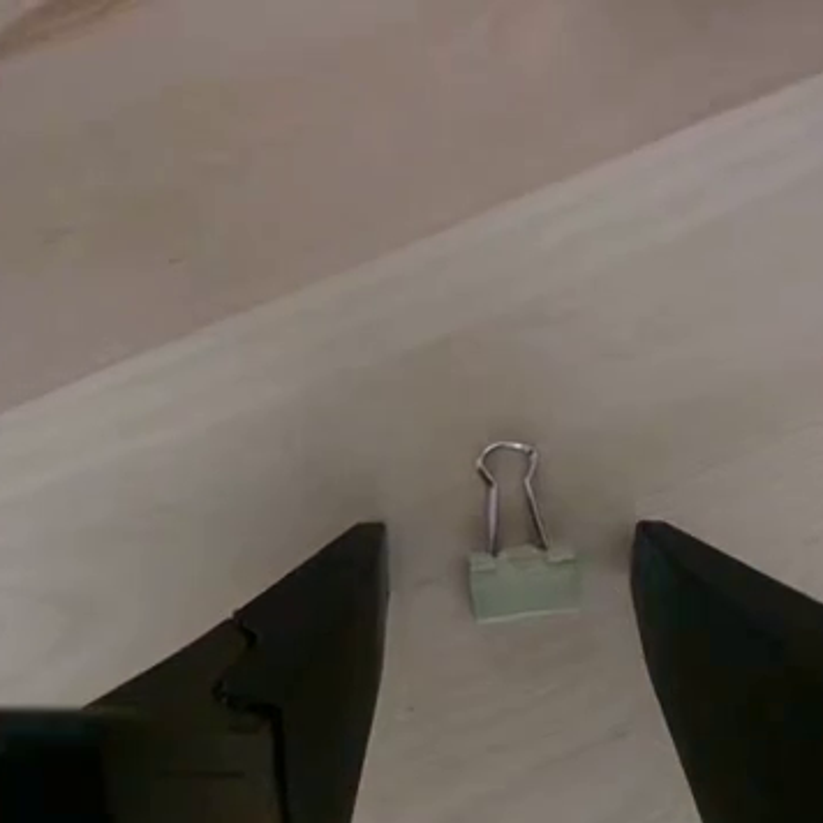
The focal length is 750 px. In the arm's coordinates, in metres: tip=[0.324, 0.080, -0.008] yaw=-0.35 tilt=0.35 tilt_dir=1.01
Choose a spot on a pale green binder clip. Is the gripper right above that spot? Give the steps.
Pale green binder clip: at (518, 567)
Where the gripper would land: (485, 550)
Error right in the picture ≈ 0.005 m
Error up in the picture ≈ -0.002 m
Picture right, in the arm's axes = (cos(yaw), sin(yaw)) = (cos(-0.35), sin(-0.35)) = (0.939, -0.343)
Picture up, in the arm's axes = (-sin(yaw), cos(yaw)) = (0.343, 0.939)
Move = error right × picture right + error up × picture up = 0.005 × (0.939, -0.343) + (-0.002) × (0.343, 0.939) = (0.004, -0.004) m
Goal = tip + move = (0.324, 0.080) + (0.004, -0.004) = (0.328, 0.076) m
Distance to move = √(0.004² + (-0.004)²) = 0.006 m
Lined up (within 0.02 m)? 0.006 < 0.02, so yes
